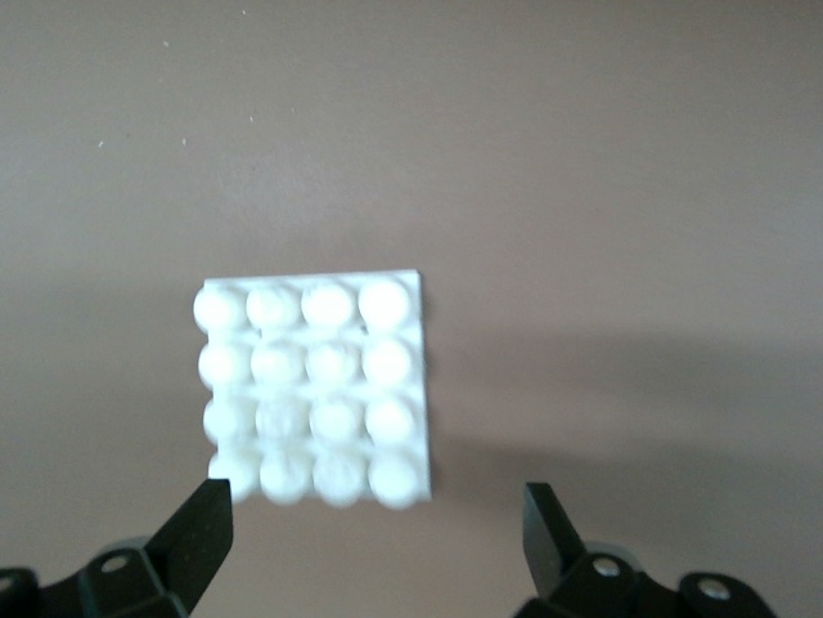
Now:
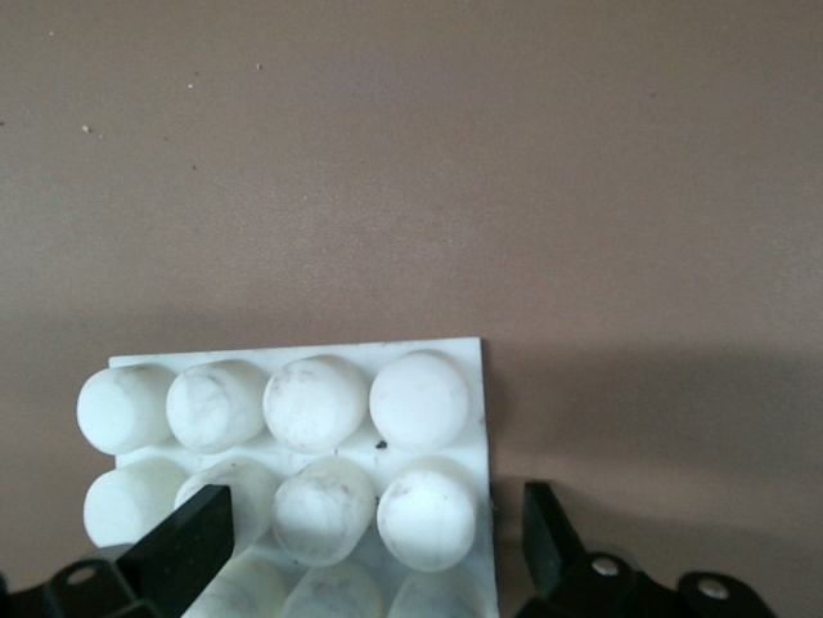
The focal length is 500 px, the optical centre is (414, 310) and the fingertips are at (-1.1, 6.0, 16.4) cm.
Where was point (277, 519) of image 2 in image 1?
[308, 364]
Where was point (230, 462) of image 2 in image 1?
[283, 339]
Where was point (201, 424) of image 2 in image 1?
[267, 315]
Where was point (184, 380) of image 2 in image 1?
[257, 291]
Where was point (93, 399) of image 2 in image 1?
[203, 304]
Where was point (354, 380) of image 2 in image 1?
[349, 292]
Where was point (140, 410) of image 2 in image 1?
[232, 308]
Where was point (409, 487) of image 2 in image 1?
[378, 347]
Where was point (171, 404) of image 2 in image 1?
[249, 305]
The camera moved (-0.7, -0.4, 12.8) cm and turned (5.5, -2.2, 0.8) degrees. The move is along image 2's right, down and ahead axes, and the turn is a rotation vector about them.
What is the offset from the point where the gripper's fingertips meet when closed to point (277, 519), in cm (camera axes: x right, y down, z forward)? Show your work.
In image 1: (308, 364)
Lens distortion: small
Corrected for the turn = (308, 364) rotated by (-5.5, 2.2, -0.8) degrees = (328, 414)
Shift in y = 414 - 519 = -105 px
Pixels from centre = 414 - 310 = 104 px
Depth = (focal length * move down - pixels from centre * move ahead) / shift = (500 * (-0.4) - 104 * 12.8) / (-105) = (-200 - 1331.2) / (-105) = -1531.2 / (-105) = 14.6 cm
Right of the camera = (x - centre x) * depth / focal length = (277 - 414) * 14.6 / 500 = -4.0 cm
Down from the camera = (y - centre y) * depth / focal length = (519 - 310) * 14.6 / 500 = 6.1 cm
From the fingertips = (right, down, depth) - fingertips = (-4.0, 6.1, 14.6) - (-1.1, 6.0, 16.4) = (-2.9, 0.1, -1.8) cm
Would the fingertips close on that exact spot? maybe
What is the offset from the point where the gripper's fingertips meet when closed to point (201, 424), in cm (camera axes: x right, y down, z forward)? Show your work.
In image 1: (267, 315)
Lens distortion: small
Corrected for the turn = (267, 315) rotated by (-5.5, 2.2, -0.8) degrees = (287, 365)
Shift in x = 287 - 201 = 86 px
Pixels from centre = 287 - 414 = -127 px
Depth = (focal length * move right - pixels from centre * move ahead) / shift = (500 * (-0.7) - (-127) * 12.8) / 86 = (-350 - (-1625.6)) / 86 = 1275.6 / 86 = 14.8 cm
Right of the camera = (x - centre x) * depth / focal length = (201 - 414) * 14.8 / 500 = -6.3 cm
Down from the camera = (y - centre y) * depth / focal length = (424 - 310) * 14.8 / 500 = 3.4 cm
From the fingertips = (right, down, depth) - fingertips = (-6.3, 3.4, 14.8) - (-1.1, 6.0, 16.4) = (-5.2, -2.6, -1.6) cm
Would the fingertips close on that exact spot? no
